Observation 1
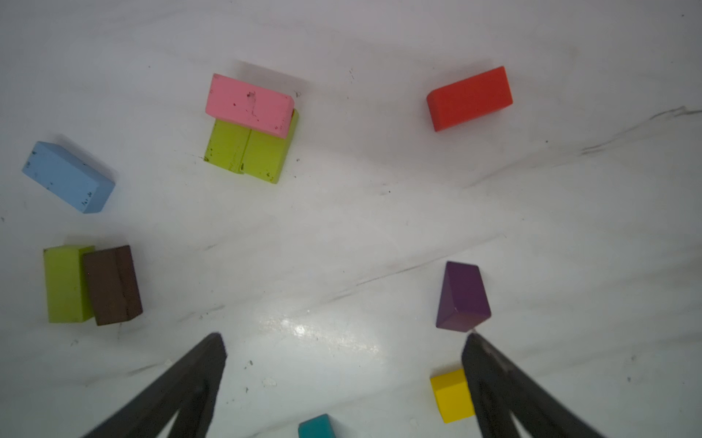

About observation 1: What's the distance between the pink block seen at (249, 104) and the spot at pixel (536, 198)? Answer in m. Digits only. 0.252
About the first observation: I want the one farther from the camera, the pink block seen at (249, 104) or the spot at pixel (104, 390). spot at pixel (104, 390)
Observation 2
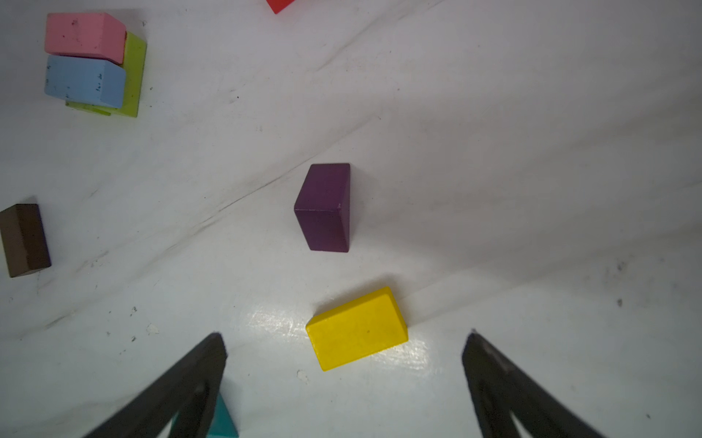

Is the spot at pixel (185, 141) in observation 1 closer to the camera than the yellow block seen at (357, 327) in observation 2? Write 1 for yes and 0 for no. 0
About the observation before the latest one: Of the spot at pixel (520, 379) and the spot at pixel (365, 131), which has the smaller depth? spot at pixel (520, 379)
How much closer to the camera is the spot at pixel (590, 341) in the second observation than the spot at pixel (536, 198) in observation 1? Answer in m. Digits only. 0.077
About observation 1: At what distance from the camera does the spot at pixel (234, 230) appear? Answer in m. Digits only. 0.220
